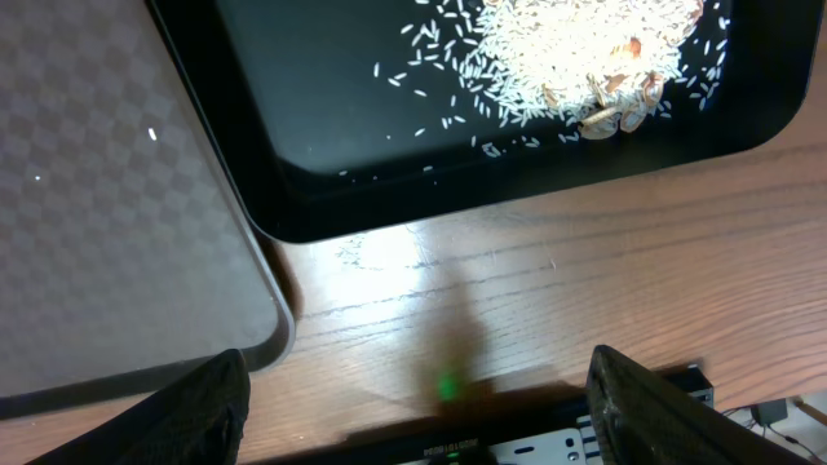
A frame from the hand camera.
Q: Determine how far the end effector tips are from the black tray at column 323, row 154.
A: The fingertips are 17.3 centimeters from the black tray.
